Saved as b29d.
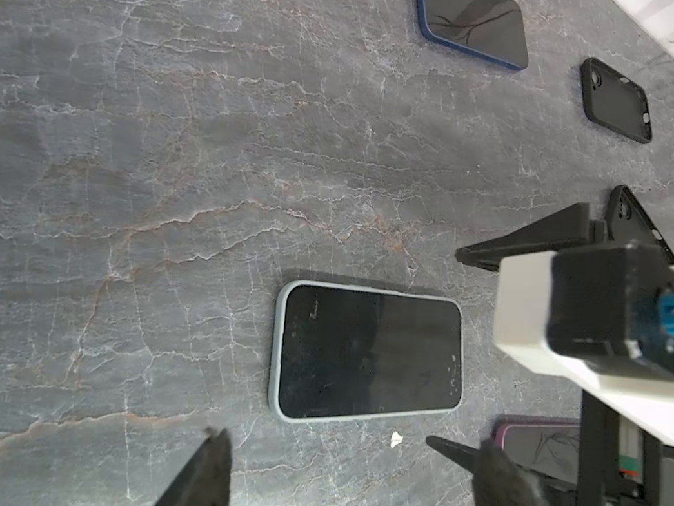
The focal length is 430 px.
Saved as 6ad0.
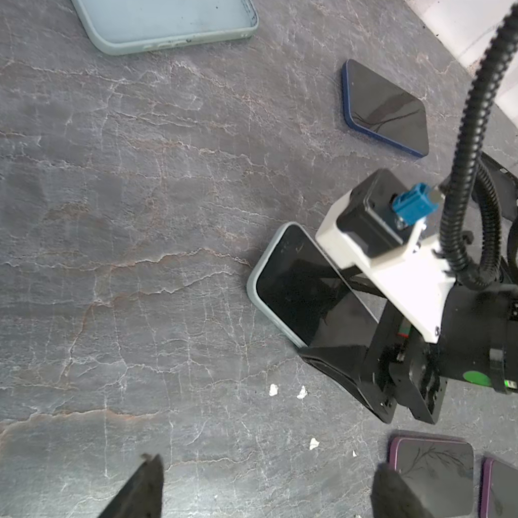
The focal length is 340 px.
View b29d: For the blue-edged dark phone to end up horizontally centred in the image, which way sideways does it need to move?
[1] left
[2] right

1

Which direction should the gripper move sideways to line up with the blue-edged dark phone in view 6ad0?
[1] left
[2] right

2

